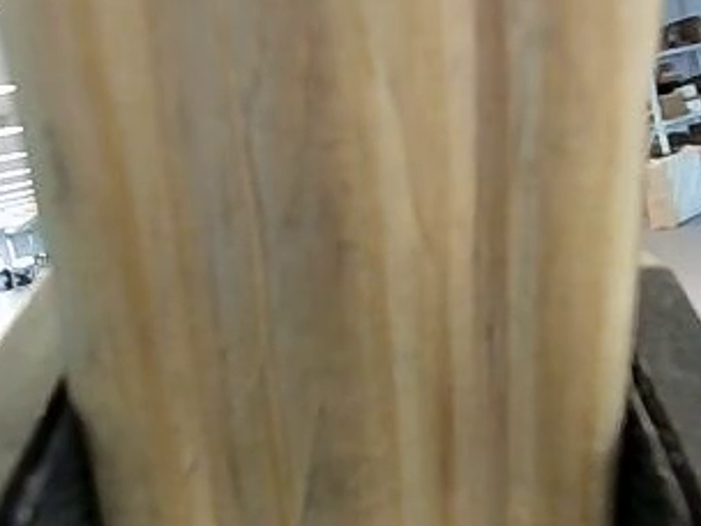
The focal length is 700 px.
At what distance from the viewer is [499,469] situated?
0.210 feet

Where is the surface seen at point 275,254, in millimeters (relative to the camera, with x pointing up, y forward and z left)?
(1, 58, 6)

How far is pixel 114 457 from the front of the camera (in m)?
0.062

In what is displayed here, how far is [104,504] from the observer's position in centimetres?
6.3

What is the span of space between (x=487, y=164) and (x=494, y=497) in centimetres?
3.0

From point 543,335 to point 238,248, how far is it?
0.087 feet

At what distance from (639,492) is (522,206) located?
2.5 cm

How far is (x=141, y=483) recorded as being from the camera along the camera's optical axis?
63 millimetres

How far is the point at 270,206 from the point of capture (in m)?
0.057

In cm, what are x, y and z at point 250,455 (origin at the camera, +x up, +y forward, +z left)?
(-1.6, 6.2, 0.9)

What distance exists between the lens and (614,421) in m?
0.062

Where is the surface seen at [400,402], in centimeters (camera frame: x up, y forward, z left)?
(-1.2, 6.3, -0.4)

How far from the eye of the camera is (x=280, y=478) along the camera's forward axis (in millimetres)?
63

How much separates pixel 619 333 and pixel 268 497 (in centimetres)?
3.3

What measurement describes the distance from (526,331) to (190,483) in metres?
0.032

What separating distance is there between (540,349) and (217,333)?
2.7cm

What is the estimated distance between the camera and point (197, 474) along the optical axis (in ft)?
0.205

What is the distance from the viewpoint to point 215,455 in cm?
6.2
